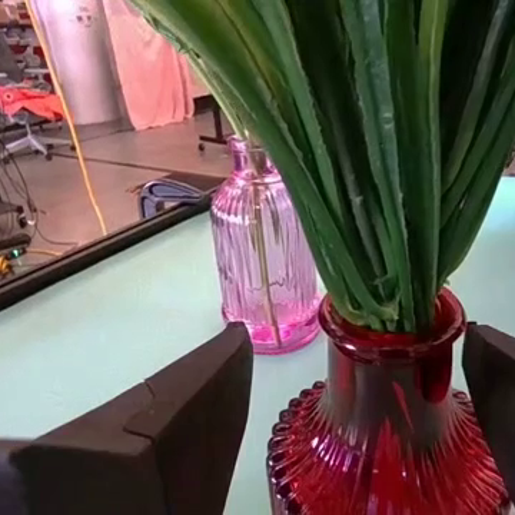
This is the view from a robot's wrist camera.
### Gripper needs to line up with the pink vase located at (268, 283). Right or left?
left

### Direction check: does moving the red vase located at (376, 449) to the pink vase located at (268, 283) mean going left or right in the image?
left

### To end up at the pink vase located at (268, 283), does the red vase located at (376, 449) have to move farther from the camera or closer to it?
farther

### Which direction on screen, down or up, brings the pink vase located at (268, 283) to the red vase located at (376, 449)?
down

